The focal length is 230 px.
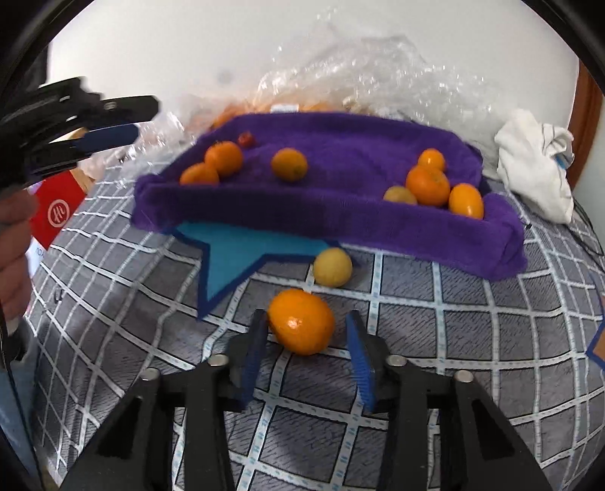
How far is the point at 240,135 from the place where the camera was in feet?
1.00

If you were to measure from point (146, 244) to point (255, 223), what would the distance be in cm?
11.4

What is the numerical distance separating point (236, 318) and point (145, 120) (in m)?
0.14

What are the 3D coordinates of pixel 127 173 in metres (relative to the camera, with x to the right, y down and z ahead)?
(-0.314, -0.145, 0.299)

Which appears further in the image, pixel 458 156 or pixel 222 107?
pixel 222 107

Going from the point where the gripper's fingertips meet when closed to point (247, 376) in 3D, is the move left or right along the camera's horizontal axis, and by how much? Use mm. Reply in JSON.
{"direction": "left", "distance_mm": 22}

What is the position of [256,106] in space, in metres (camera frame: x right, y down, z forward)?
(-0.092, -0.275, 0.359)

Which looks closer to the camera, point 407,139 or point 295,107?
point 407,139

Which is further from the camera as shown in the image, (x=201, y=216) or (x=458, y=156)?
(x=458, y=156)

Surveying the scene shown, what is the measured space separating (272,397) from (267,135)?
1.059 feet

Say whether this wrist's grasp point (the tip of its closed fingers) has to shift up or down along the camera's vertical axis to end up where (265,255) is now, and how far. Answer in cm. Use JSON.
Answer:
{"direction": "up", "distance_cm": 3.7}

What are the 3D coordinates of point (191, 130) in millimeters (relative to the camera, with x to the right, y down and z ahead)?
(-188, -206, 308)

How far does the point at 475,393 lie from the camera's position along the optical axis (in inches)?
2.03

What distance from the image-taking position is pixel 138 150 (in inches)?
12.10

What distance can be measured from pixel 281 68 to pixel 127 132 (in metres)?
0.34

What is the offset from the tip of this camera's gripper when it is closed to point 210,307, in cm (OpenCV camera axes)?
(-6.4, -0.3, 1.2)

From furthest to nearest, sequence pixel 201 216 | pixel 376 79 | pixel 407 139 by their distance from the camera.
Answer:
1. pixel 376 79
2. pixel 407 139
3. pixel 201 216

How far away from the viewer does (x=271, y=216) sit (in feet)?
0.56

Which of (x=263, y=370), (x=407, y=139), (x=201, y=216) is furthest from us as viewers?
(x=407, y=139)

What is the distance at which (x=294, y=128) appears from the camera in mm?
300

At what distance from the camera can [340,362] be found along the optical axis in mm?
114

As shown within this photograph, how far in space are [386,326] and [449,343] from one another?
41mm

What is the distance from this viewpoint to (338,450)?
0.08 metres

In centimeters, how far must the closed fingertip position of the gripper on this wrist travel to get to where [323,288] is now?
2.6

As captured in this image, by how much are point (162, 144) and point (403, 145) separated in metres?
0.38

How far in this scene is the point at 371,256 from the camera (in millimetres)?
161

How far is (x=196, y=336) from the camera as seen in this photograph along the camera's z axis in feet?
0.41
